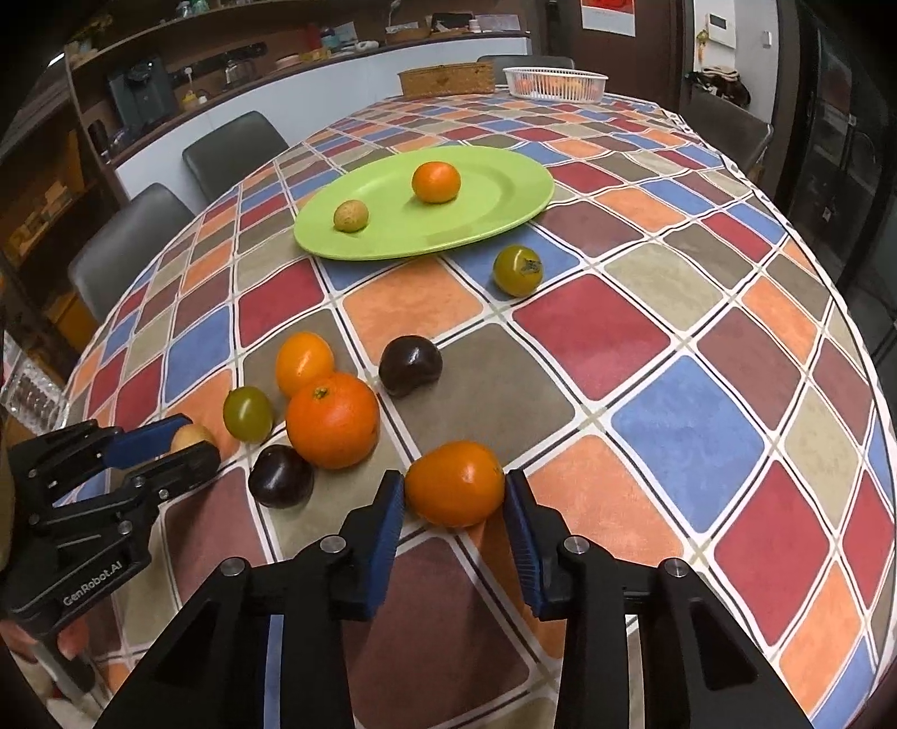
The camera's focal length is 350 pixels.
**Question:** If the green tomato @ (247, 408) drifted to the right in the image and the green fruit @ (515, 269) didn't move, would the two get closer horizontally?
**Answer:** yes

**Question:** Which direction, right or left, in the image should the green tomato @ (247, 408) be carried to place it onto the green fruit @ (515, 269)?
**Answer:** right

